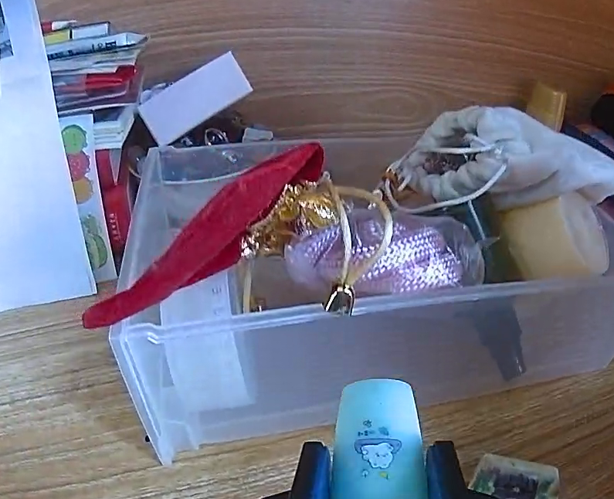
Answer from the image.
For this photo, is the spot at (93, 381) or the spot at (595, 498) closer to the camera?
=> The spot at (595, 498)
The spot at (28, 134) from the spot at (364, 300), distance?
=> Around 0.198 metres
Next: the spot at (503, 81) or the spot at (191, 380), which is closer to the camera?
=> The spot at (191, 380)
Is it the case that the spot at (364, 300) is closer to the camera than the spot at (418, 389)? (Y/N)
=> Y
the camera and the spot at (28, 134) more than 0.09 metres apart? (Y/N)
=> Y
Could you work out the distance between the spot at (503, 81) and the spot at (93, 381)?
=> Around 0.433 metres
